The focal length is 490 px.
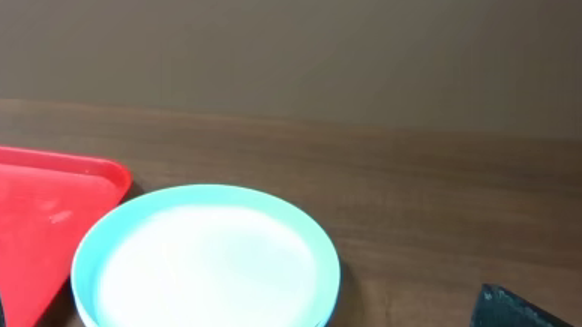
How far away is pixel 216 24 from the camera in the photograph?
0.58 metres

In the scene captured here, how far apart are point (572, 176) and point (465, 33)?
0.19 m

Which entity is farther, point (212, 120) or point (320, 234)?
point (212, 120)

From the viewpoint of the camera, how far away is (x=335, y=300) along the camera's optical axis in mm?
322

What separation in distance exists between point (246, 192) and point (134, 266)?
0.367ft

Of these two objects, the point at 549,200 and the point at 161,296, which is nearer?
the point at 161,296

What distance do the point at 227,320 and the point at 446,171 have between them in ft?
1.02

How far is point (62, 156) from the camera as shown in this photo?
1.523ft

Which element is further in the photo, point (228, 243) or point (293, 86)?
point (293, 86)

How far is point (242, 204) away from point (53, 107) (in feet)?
1.14

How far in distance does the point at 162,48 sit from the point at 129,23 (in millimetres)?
51

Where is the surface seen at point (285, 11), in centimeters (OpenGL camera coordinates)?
(-0.7, 17.9, -56.5)

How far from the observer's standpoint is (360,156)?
1.808 ft

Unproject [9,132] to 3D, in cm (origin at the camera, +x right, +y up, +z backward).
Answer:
(-32.7, 3.5, -53.2)

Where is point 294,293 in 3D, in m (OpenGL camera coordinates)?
(0.001, -0.089, -0.345)

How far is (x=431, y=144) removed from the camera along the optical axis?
587 mm

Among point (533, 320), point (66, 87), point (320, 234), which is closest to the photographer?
point (533, 320)

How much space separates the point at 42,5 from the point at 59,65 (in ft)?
0.26

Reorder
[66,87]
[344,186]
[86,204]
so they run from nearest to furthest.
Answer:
1. [86,204]
2. [344,186]
3. [66,87]

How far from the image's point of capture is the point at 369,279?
0.38 m

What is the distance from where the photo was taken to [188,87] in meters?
0.62

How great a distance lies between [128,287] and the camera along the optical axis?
1.089ft

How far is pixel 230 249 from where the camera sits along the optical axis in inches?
14.90
